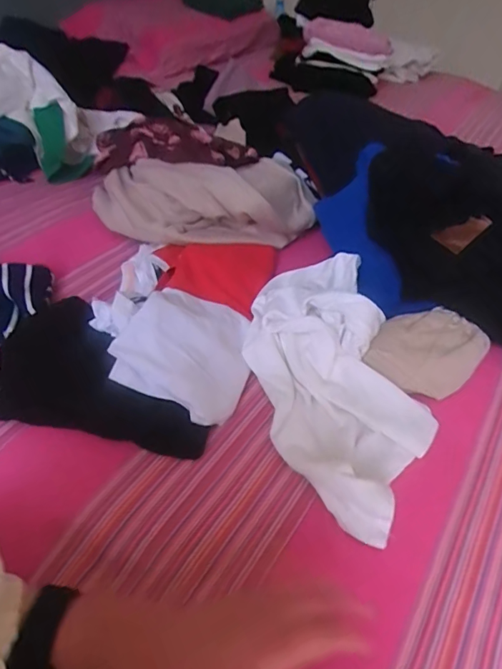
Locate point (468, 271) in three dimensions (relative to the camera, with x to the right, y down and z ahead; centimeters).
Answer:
(28.3, -8.1, 61.9)

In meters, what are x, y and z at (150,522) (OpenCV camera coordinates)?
(-0.096, 0.180, 0.454)

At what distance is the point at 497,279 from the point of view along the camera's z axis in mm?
612

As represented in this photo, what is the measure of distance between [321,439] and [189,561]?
179 mm

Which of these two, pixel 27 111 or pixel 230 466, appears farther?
pixel 27 111

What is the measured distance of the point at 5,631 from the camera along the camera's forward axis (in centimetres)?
29.1

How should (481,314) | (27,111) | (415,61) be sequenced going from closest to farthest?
1. (481,314)
2. (27,111)
3. (415,61)

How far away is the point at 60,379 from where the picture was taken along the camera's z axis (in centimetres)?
56.6

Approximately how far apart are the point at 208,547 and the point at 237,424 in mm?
142

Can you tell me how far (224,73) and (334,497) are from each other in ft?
3.687

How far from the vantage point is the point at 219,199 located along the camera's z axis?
30.27 inches

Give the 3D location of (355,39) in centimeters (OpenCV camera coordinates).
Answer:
(31.4, -88.9, 143.3)

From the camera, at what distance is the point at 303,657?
0.296 meters

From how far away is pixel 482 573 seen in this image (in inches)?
17.02

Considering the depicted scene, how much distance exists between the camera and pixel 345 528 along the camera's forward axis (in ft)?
1.478

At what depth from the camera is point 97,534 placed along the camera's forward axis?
1.455 ft

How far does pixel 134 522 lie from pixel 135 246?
46.2cm

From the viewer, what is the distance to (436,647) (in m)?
0.385

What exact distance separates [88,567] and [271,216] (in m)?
0.566

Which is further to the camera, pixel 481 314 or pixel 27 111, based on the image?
pixel 27 111

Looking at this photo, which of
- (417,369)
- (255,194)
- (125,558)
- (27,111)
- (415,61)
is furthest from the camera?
(415,61)

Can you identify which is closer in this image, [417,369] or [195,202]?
[417,369]

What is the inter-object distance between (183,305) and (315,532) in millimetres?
294
